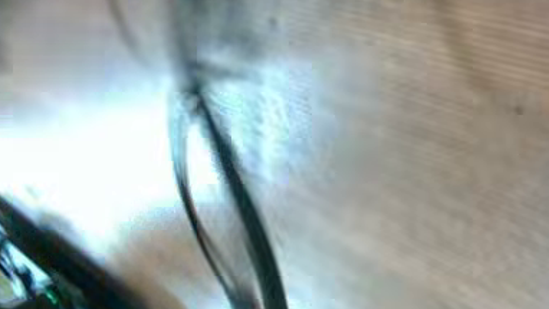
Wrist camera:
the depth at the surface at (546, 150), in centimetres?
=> 15.4 cm
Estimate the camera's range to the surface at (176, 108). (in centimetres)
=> 27.1 cm
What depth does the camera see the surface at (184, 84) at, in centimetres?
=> 26.0 cm
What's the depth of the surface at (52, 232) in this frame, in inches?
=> 17.2 in
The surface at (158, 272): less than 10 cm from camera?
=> nope
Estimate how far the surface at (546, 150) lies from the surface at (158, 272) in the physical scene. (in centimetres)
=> 26.6 cm
